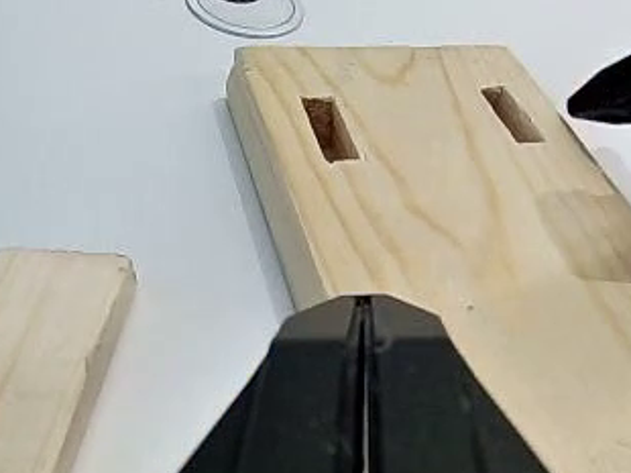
**The point at x=21, y=147 vs the point at x=210, y=86, which is nearer the lens?**
point at x=21, y=147

**Is the gap between the camera and the point at x=180, y=447 smaller than 10 in? Return a boolean.**
true

**Depth comparison between the point at x=428, y=139 and the point at x=117, y=335: which is farther?**
point at x=428, y=139

**Is the point at x=607, y=292 less than 20 in from the camera? Return a boolean.**
true

**Is distance camera to the point at x=7, y=182 smaller than 5.3 in? Return a boolean.**
false

**Taking depth into account, what's the distance between the point at x=7, y=182 and the point at x=428, y=139, in inches? A rough figure will do.**
6

